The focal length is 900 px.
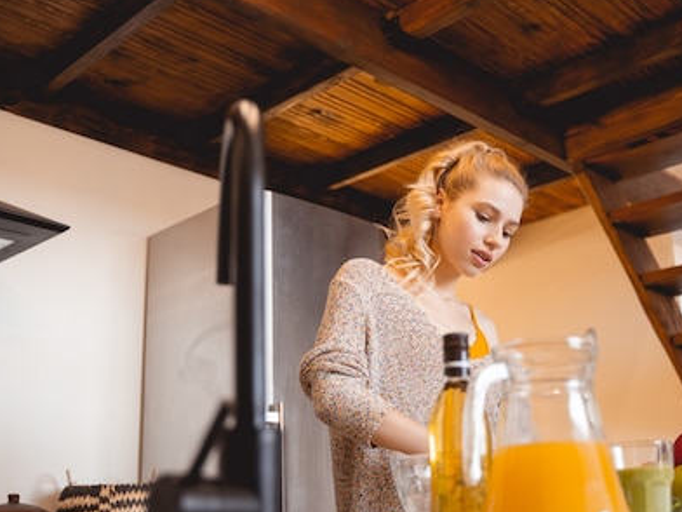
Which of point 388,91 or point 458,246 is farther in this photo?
point 388,91

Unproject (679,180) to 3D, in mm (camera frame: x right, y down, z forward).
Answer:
(1525, -340, 4048)

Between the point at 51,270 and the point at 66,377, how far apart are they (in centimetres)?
42

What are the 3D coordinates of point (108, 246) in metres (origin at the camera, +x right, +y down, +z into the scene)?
(-0.96, -0.04, 3.73)

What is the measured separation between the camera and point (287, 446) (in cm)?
319

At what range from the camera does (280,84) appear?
11.9 ft

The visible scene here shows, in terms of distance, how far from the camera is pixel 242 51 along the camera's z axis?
136 inches

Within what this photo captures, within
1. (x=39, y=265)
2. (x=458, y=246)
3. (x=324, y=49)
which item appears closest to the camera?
(x=458, y=246)

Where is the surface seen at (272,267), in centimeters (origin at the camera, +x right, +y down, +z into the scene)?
(-25, 4, 326)

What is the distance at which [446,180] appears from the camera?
74.6 inches

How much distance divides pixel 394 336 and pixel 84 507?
1.87 m

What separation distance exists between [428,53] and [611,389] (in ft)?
6.65

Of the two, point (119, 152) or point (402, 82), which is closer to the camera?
point (402, 82)

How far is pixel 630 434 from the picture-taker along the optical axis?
4.29 m

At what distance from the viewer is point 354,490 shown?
5.29 ft

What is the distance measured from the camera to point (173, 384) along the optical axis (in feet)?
11.4

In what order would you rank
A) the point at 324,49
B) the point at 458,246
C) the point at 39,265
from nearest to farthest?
the point at 458,246
the point at 324,49
the point at 39,265

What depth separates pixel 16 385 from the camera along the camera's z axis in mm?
3333

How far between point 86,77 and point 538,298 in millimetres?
2592

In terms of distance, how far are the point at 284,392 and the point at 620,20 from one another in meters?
1.79

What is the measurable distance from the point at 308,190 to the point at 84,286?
4.23 feet

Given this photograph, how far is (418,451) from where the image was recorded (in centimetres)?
138

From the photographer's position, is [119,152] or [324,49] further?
[119,152]
